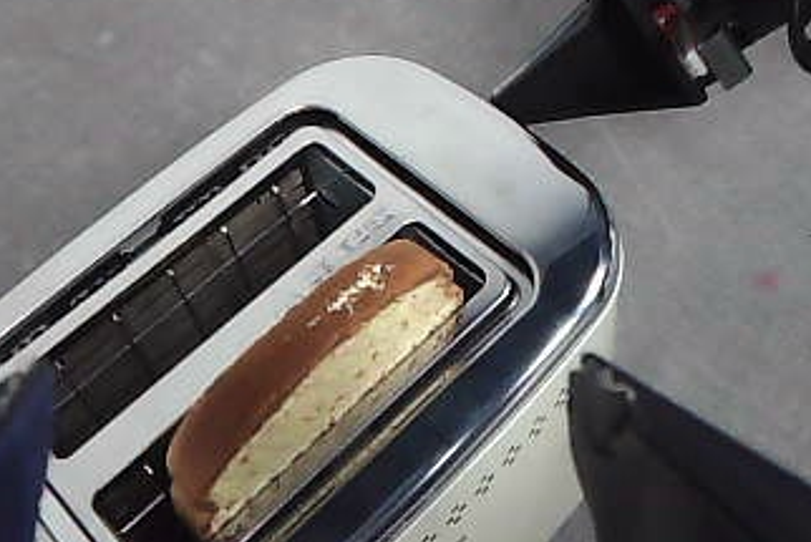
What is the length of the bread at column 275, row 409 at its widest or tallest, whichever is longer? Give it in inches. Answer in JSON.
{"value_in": 4.2}

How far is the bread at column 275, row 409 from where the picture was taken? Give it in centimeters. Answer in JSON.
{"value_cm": 31.9}

